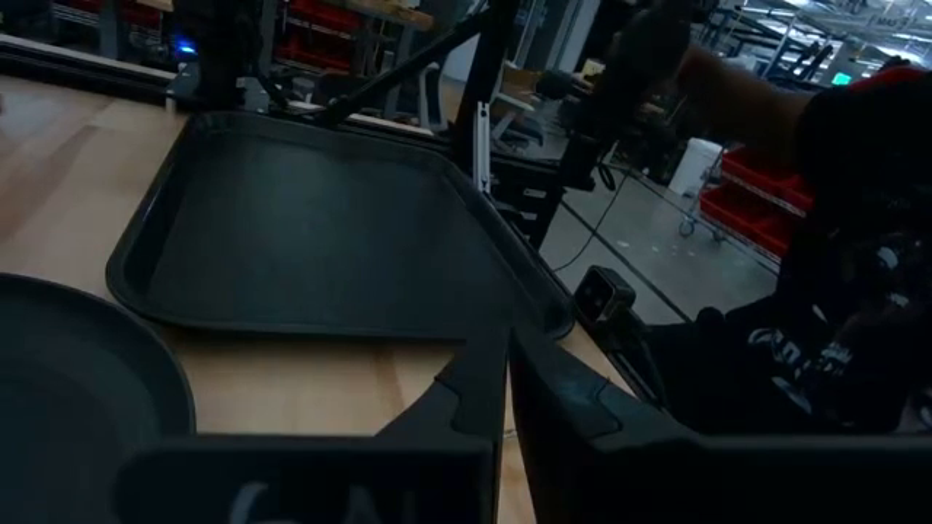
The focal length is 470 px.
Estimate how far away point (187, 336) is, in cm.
28.6
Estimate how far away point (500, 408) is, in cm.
6.6
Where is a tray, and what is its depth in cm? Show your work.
Pixel: (309, 232)
Endpoints: (132, 217), (515, 236)
Span in the image = sqrt((515 - 132)^2 + (236 - 217)^2) = 383 px
True span ≈ 35.4 cm
Distance from the camera = focal length * true span / span in the image = 470 * 35.4 / 383 = 43.4 cm
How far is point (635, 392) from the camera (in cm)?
38.6
